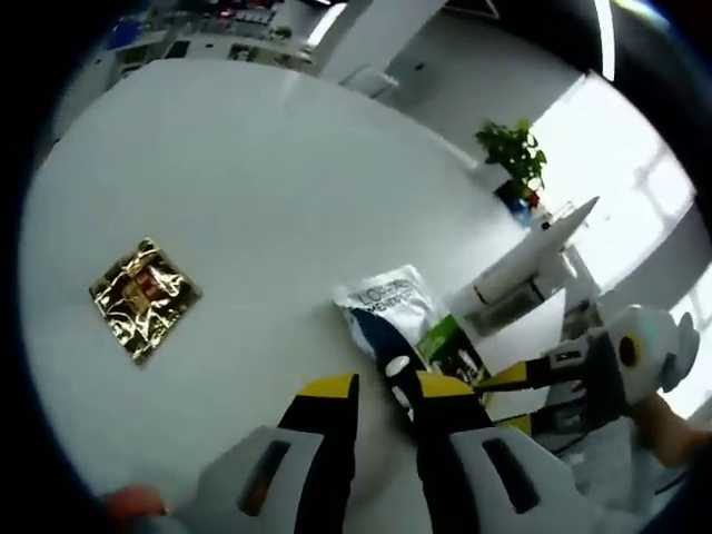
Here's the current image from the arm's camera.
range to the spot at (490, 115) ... 1.964m.
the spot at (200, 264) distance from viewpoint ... 0.120m.
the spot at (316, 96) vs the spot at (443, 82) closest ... The spot at (316, 96).
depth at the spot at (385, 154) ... 0.419m.
